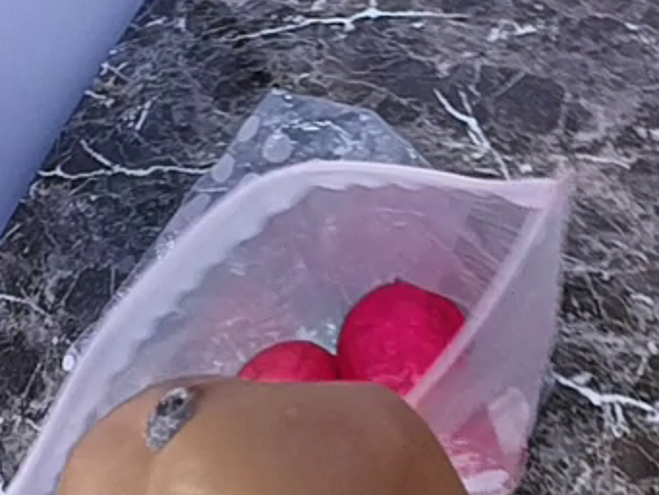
<question>Please compare point (445, 55) and point (47, 265) and say which is nearer to the camera.</question>
<answer>Point (445, 55)</answer>
<question>Please compute the straight-line distance between point (648, 147) and point (47, 265).</question>
<answer>0.590 meters</answer>
<question>Range to point (596, 486)?</question>
<answer>0.379 meters</answer>
<question>Say how far point (180, 221) is from point (113, 128).</question>
<answer>0.215 meters</answer>
